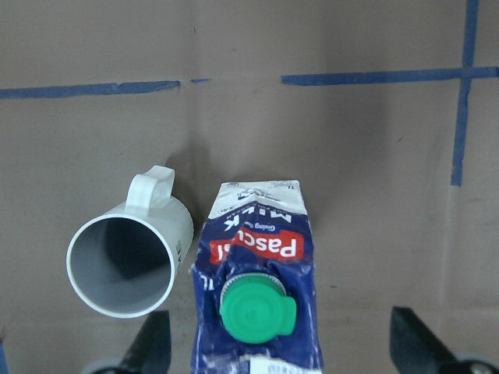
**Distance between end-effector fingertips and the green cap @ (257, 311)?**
Looks like 0.5 in.

